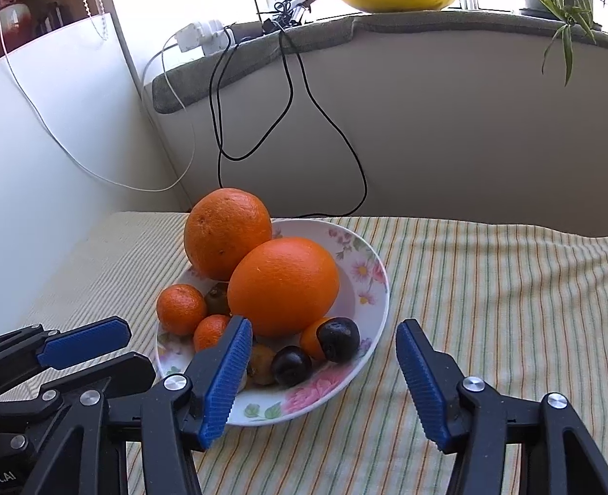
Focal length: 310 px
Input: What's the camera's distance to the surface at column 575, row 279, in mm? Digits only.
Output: 164
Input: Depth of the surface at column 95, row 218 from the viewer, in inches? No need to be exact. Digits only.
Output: 18
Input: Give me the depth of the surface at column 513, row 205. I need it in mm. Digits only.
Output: 393
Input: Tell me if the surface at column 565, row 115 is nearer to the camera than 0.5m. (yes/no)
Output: yes
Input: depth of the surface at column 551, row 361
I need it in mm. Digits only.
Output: 136
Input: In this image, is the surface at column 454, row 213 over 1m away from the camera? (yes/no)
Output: no
